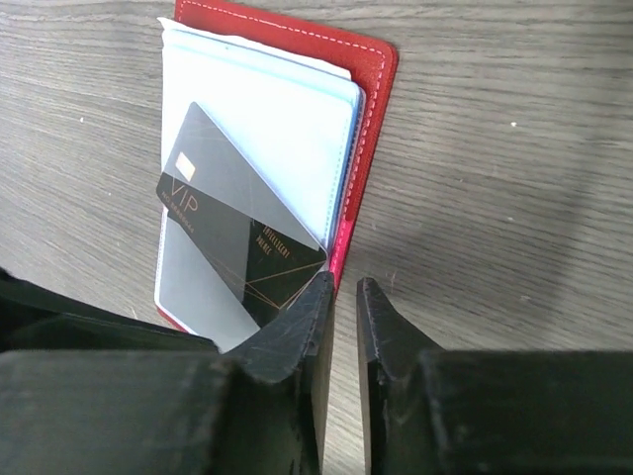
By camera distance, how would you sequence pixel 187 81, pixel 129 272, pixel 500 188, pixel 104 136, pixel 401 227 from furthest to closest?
pixel 129 272, pixel 104 136, pixel 187 81, pixel 401 227, pixel 500 188

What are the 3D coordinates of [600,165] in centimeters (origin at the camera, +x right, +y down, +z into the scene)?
(7.1, -1.8, 10.0)

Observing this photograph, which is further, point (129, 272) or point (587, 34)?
point (129, 272)

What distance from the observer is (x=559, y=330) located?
0.115 meters

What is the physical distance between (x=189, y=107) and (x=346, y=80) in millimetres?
77

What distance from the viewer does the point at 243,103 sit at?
160 millimetres

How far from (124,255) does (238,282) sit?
0.376 feet

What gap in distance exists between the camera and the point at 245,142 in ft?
0.540

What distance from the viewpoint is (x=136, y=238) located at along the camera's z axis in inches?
9.83

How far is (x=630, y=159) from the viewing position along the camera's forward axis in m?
0.096

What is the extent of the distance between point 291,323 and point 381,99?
7.5cm

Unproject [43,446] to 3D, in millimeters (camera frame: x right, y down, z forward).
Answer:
(-19, 15, 32)

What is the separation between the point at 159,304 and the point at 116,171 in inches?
3.08

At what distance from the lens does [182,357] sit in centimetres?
3.6

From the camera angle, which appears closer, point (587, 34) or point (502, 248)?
point (587, 34)

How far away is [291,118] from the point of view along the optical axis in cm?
14.8

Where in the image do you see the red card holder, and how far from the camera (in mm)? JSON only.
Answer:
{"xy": [373, 89], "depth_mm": 132}

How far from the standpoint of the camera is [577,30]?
0.319ft
